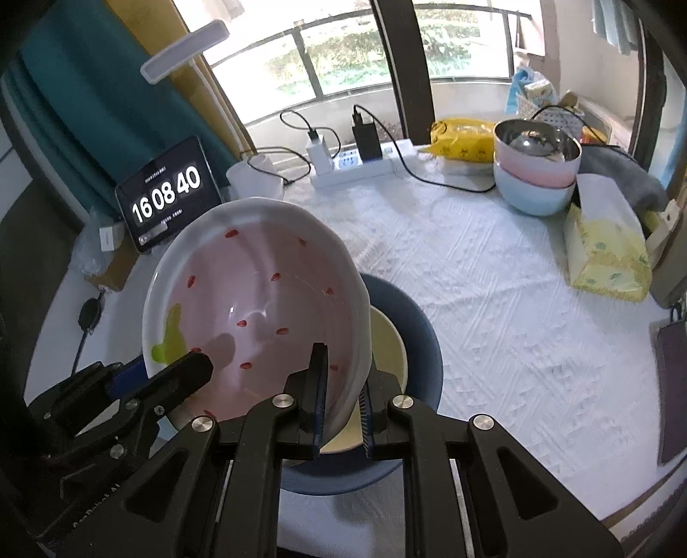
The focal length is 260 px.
Question: From this vantage point, how far off is point <533, 371>?
1: 1086 millimetres
2: 184 millimetres
3: 333 millimetres
4: 601 millimetres
Answer: 2

Question: How far off is point <257, 375> from point <421, 175>?
1: 663 millimetres
2: 378 millimetres
Answer: 2

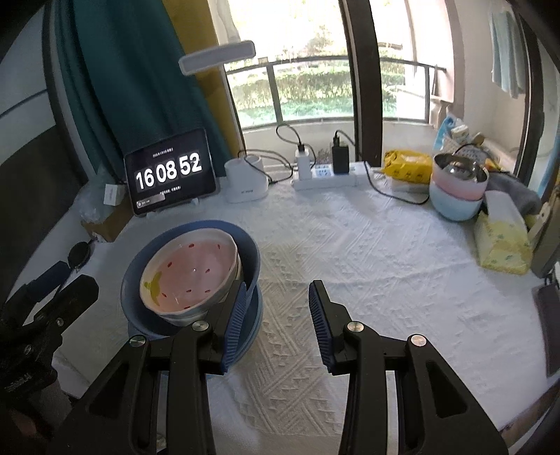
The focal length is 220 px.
Question: From this vantage point, how far off is point <279, 101>?
1: 213 millimetres
2: 430 millimetres
3: 865 millimetres
4: 1741 millimetres
Answer: 4

Question: How far off is point <423, 174> from point <333, 396>?
1: 119 millimetres
2: 229 millimetres
3: 441 millimetres
Answer: 3

